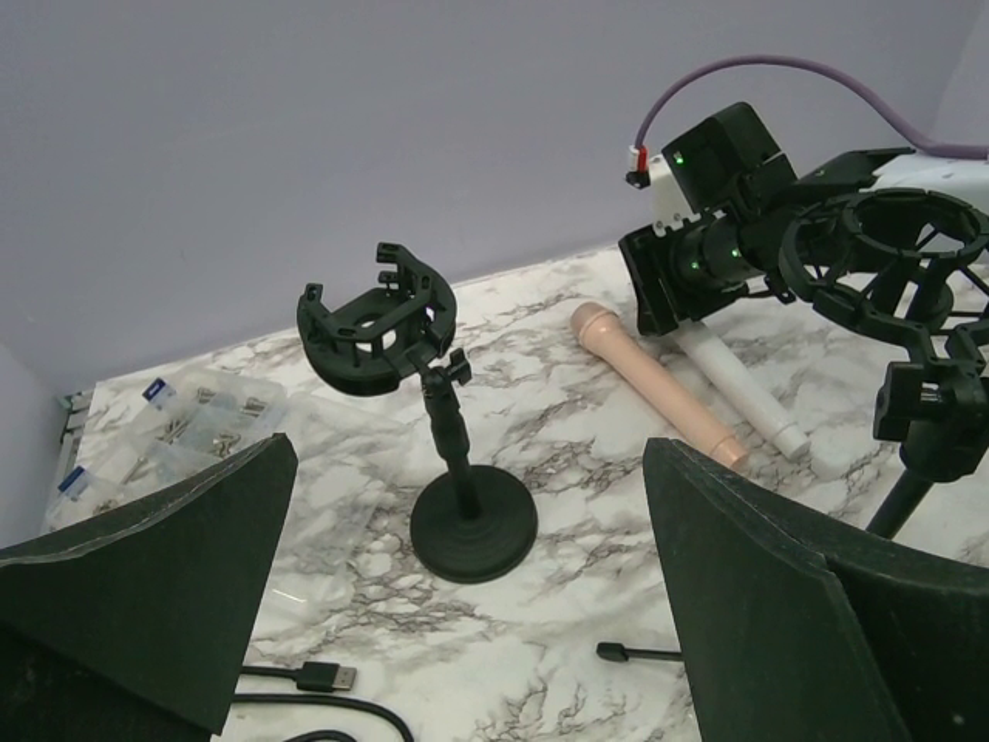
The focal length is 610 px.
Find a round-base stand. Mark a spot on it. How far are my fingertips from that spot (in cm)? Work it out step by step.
Where the fingertips would meet: at (472, 455), depth ≈ 14.9 cm
Round-base stand: at (465, 549), depth ≈ 49.1 cm
Ahead = object depth − fingertip depth = 49.1 − 14.9 = 34.2 cm
Right of the fingertips ≈ -2.0 cm
Down from the fingertips ≈ 12.0 cm
Straight-line distance = √(ahead² + right² + down²) = √(34.2² + (-2.0)² + 12.0²) = 36.3 cm
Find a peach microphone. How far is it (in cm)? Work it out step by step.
Position in the image: (598, 331)
Opposite edges: (576, 309), (745, 463)
Size in pixels = √((745 − 576)² + (463 − 309)²) = 229 px
Real size ≈ 22.9 cm
Depth = focal length × real size / size in pixels = 610 × 22.9 / 229 = 61.0 cm
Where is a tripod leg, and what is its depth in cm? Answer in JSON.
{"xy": [912, 487], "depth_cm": 22.5}
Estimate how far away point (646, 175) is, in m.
0.544
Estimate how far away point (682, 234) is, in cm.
54.0
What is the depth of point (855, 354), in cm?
61.6
